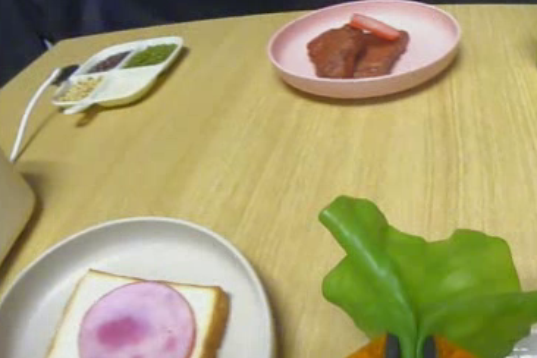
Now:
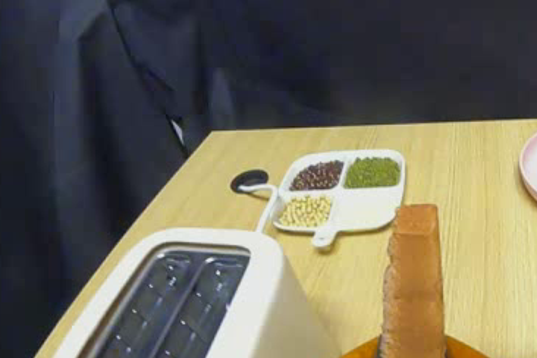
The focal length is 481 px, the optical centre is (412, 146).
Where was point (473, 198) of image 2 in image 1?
[229, 74]
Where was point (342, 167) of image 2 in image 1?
[130, 54]
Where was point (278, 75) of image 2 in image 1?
out of view
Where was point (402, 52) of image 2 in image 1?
out of view
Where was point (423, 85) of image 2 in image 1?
out of view
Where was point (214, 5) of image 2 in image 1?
out of view
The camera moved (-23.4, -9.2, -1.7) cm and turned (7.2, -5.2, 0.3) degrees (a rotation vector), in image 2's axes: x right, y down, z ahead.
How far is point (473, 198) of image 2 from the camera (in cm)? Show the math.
Same point in image 1: (229, 74)
Lens distortion: too large to triangulate
Depth ~ 55.2 cm
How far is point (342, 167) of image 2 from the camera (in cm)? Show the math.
Same point in image 1: (130, 54)
Lens distortion: too large to triangulate
Depth ~ 60.3 cm
